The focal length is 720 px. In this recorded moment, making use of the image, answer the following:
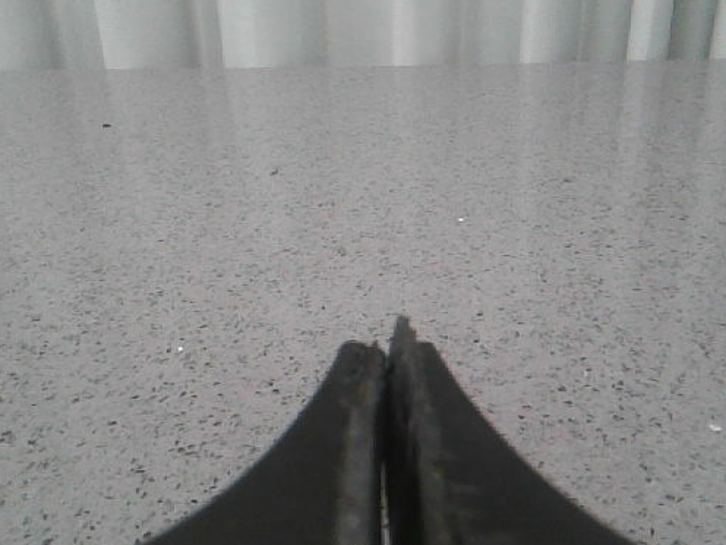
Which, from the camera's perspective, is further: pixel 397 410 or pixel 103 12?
pixel 103 12

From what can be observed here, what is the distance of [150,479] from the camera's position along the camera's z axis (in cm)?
22.2

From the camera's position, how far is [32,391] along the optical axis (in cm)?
26.4

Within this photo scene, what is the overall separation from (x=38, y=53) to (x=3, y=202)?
41.5 cm

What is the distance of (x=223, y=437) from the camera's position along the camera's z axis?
23.7 cm

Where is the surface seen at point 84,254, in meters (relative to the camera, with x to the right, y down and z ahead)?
(-0.137, -0.009, 0.362)

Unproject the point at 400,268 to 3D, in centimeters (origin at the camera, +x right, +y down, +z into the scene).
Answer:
(1.7, -0.2, 33.3)

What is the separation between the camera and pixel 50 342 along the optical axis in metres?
0.292

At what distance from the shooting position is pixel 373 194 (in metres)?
0.417

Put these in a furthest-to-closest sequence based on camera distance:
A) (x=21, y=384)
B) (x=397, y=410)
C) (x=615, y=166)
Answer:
1. (x=615, y=166)
2. (x=21, y=384)
3. (x=397, y=410)

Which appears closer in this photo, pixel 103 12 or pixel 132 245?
pixel 132 245

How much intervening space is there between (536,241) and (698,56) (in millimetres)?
494

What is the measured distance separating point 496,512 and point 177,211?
0.357 m

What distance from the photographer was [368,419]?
0.308ft

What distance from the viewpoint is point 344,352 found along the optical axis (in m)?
0.117

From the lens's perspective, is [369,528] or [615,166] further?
[615,166]

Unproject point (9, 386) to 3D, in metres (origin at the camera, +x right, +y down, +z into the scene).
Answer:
(-0.126, 0.040, 0.267)

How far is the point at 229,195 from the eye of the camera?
1.390 feet

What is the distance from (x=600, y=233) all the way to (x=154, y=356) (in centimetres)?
21.9

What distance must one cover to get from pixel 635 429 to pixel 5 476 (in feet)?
0.640

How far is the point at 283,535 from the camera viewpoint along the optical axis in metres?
0.067

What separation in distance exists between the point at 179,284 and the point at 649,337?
201 millimetres

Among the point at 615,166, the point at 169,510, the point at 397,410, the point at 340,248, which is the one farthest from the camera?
the point at 615,166
